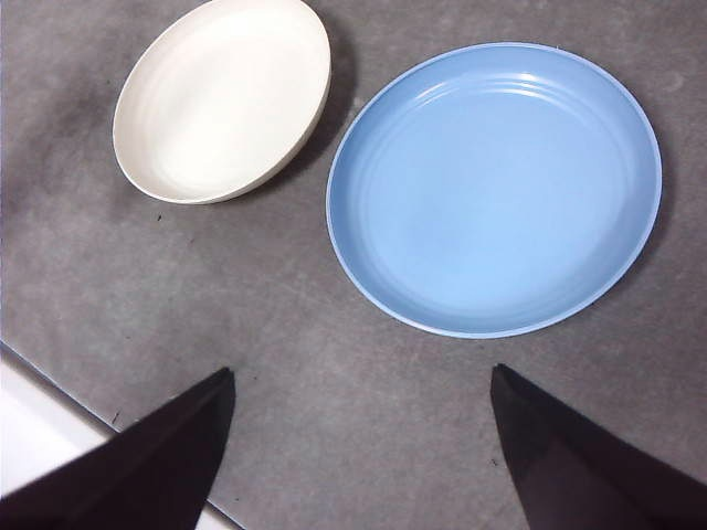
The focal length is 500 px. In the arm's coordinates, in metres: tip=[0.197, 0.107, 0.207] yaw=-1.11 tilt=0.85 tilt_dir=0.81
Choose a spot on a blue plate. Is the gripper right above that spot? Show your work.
Blue plate: pixel (496, 187)
Where the gripper would land: (479, 441)
Gap right in the picture ≈ 0.026 m
Gap up in the picture ≈ 0.154 m
Picture right, in the arm's axes = (cos(yaw), sin(yaw)) = (cos(-1.11), sin(-1.11)) = (0.445, -0.896)
Picture up, in the arm's axes = (-sin(yaw), cos(yaw)) = (0.896, 0.445)
Move = gap right × picture right + gap up × picture up = 0.026 × (0.445, -0.896) + 0.154 × (0.896, 0.445) = (0.150, 0.045) m
Goal = tip + move = (0.197, 0.107) + (0.150, 0.045) = (0.347, 0.152) m
Length of the move = √(0.150² + 0.045²) = 0.157 m
Lined up (within 0.02 m)? 0.157 ≥ 0.02, so no
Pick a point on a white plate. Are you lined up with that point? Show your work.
White plate: pixel (220, 99)
Where the gripper would land: (479, 441)
Gap right in the picture ≈ -0.191 m
Gap up in the picture ≈ 0.278 m
Picture right, in the arm's axes = (cos(yaw), sin(yaw)) = (cos(-1.11), sin(-1.11)) = (0.445, -0.896)
Picture up, in the arm's axes = (-sin(yaw), cos(yaw)) = (0.896, 0.445)
Move = gap right × picture right + gap up × picture up = -0.191 × (0.445, -0.896) + 0.278 × (0.896, 0.445) = (0.164, 0.295) m
Goal = tip + move = (0.197, 0.107) + (0.164, 0.295) = (0.361, 0.402) m
Length of the move = √(0.164² + 0.295²) = 0.338 m
Lined up (within 0.02 m)? 0.338 ≥ 0.02, so no
